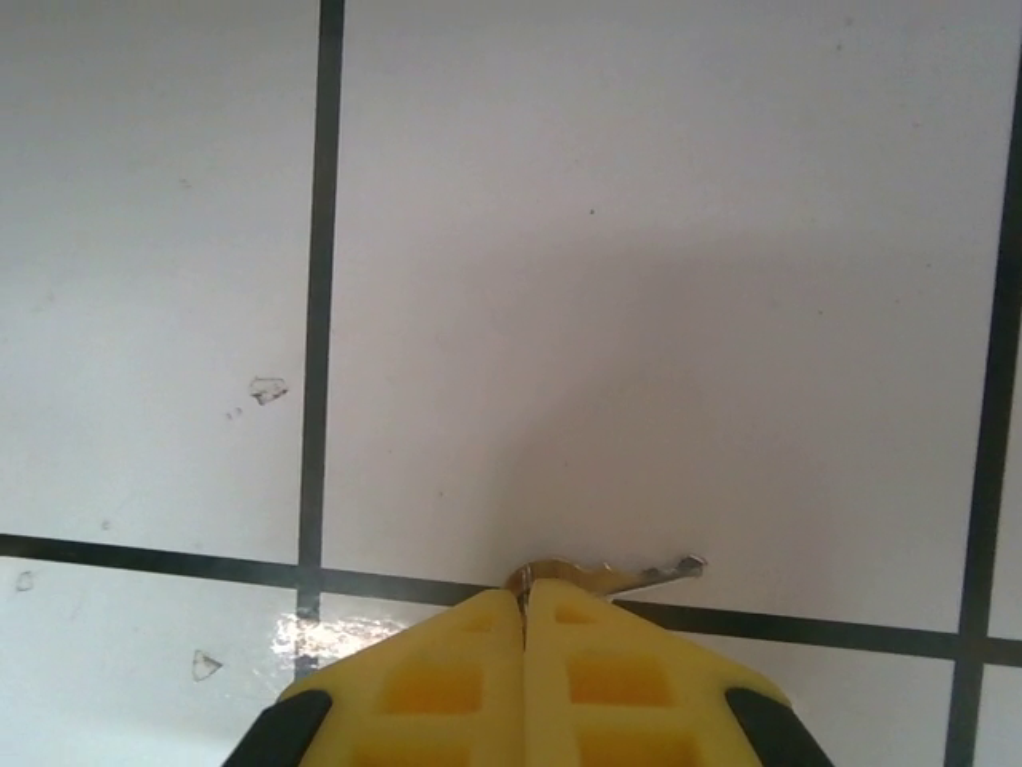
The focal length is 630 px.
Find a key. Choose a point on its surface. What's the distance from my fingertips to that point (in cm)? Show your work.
Where the fingertips would meet: pixel (524, 623), depth: about 9.3 cm
Key: pixel (641, 579), depth: about 9.5 cm
Ahead = object depth - fingertip depth = 9.5 - 9.3 = 0.2 cm
Right of the fingertips: about 1.8 cm
Down from the fingertips: about -0.6 cm
Distance = sqrt(ahead^2 + right^2 + down^2) = sqrt(0.2^2 + 1.8^2 + (-0.6)^2) = 1.9 cm
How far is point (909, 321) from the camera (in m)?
0.09
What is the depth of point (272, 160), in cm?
9.8
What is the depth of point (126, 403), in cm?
10.4
